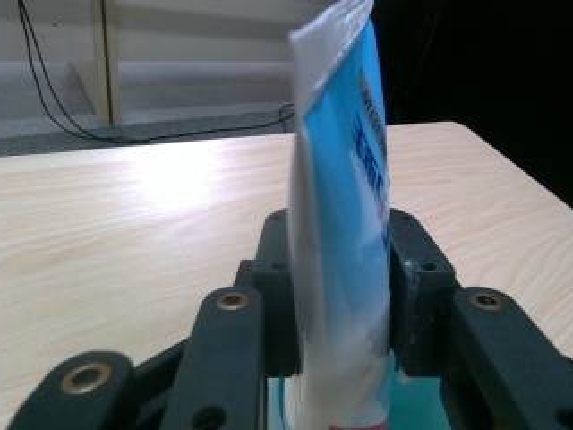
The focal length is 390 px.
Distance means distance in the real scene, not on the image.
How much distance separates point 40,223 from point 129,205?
5.9 centimetres

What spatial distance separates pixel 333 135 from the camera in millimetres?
63

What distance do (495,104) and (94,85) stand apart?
4.522ft

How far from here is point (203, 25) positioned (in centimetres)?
138.4

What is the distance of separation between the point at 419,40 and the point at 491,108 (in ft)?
1.138

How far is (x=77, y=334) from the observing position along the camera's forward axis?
22.2 cm

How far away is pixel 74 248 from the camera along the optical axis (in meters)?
0.262

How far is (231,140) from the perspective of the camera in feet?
1.293

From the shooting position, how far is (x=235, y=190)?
34.1 cm

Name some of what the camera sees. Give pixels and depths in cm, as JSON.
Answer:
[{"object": "tube", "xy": [342, 223], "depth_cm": 6.8}]

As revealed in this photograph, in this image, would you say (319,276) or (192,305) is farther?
(192,305)

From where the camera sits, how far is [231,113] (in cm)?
175.3

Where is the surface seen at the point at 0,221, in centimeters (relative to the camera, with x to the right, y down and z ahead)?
(-18.9, 0.4, 26.3)

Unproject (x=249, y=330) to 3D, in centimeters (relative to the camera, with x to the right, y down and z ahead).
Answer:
(-0.6, 1.9, 6.5)

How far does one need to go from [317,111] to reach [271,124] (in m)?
1.761

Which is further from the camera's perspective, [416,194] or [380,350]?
[416,194]

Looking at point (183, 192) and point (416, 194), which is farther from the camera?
point (416, 194)

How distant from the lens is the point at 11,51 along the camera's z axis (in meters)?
1.140
